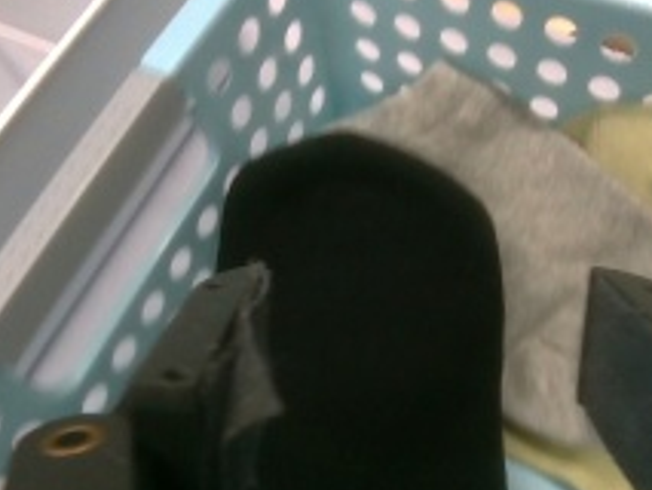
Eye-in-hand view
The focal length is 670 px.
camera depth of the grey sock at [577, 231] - 19 centimeters
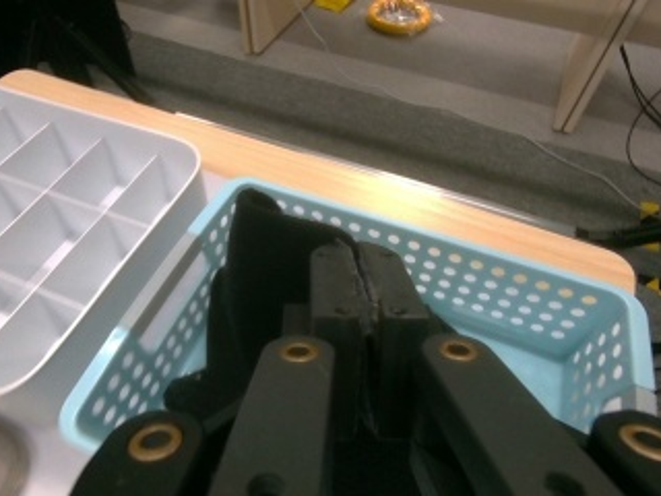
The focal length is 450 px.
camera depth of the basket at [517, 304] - 33 centimeters
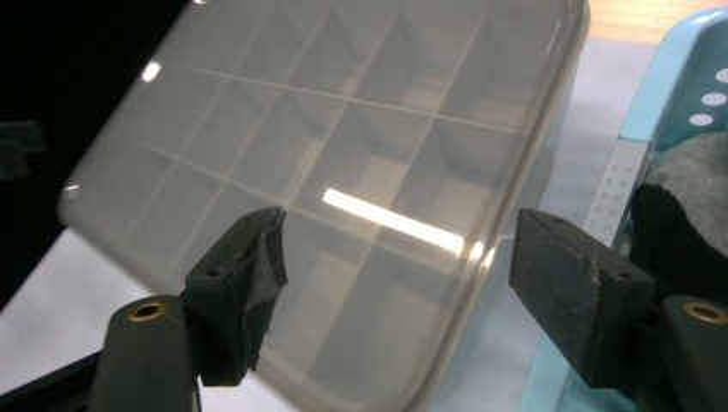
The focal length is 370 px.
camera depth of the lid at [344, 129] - 25 centimeters
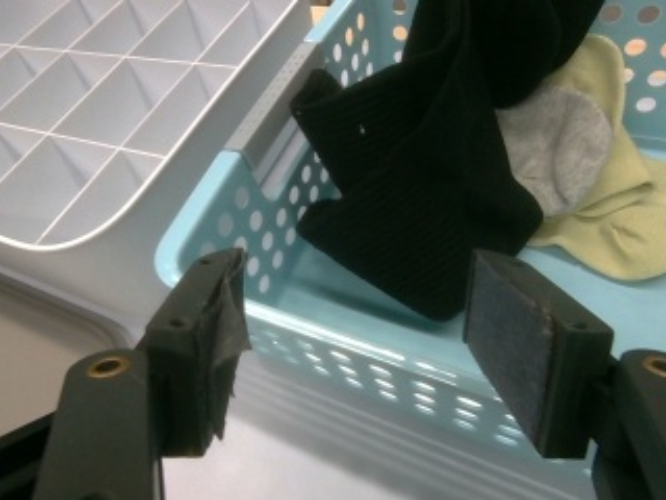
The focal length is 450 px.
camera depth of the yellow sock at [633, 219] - 22 centimeters
